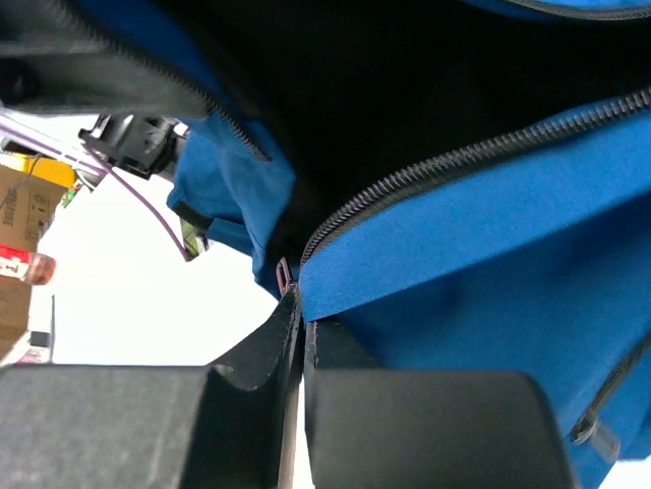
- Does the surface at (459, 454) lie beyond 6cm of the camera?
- No.
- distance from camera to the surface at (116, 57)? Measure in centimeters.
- 13.9cm.
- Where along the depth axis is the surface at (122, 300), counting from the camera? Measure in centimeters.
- 59.1cm.
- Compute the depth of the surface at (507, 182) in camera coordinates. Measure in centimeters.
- 11.1cm.
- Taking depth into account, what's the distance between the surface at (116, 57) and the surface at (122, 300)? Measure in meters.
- 0.526m.
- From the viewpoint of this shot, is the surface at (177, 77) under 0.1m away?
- No.
